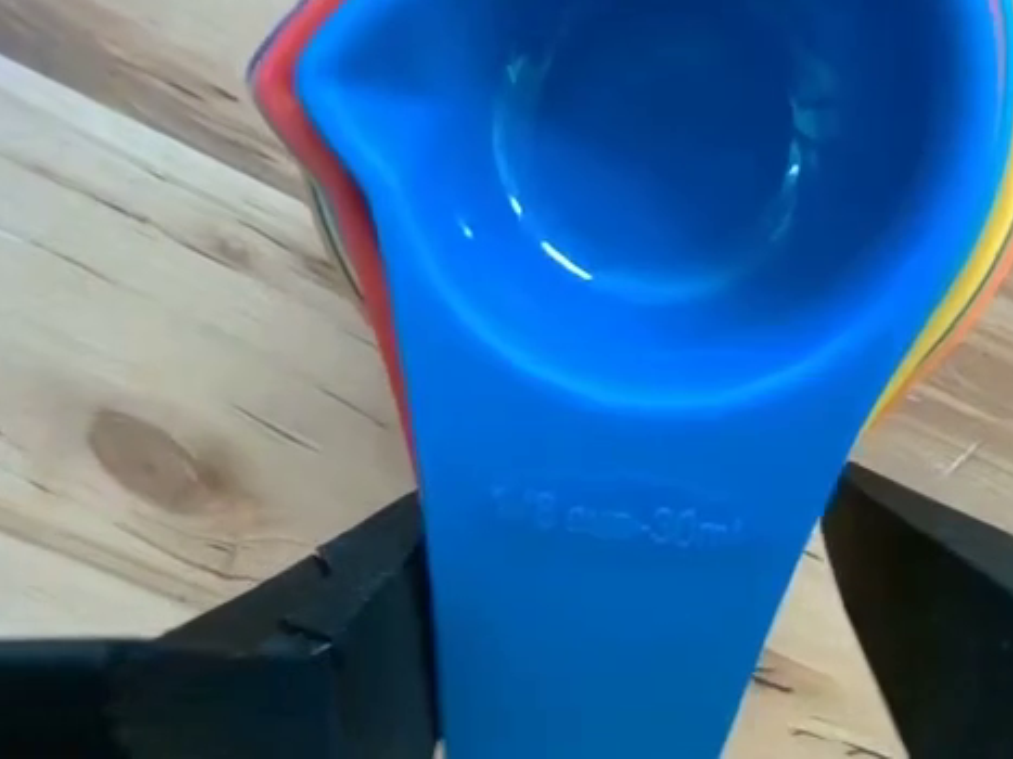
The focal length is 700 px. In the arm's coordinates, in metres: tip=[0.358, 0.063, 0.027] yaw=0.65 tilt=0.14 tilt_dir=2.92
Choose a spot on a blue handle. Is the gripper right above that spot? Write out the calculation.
Blue handle: pixel (625, 519)
Where the gripper would land: (662, 490)
Error right in the picture ≈ -0.005 m
Error up in the picture ≈ 0.012 m (as if seen from straight overhead; perspective puts the point's pixel below the landing spot)
Picture right, in the arm's axes = (cos(yaw), sin(yaw)) = (cos(0.65), sin(0.65)) = (0.796, 0.605)
Picture up, in the arm's axes = (-sin(yaw), cos(yaw)) = (-0.605, 0.796)
Move = error right * picture right + error up * picture up = -0.005 * (0.796, 0.605) + 0.012 * (-0.605, 0.796) = (-0.011, 0.007) m
Goal = tip + move = (0.358, 0.063) + (-0.011, 0.007) = (0.347, 0.070) m
Length of the move = sqrt((-0.011)^2 + 0.007^2) = 0.013 m
Lined up (within 0.02 m)? 0.013 < 0.02, so yes
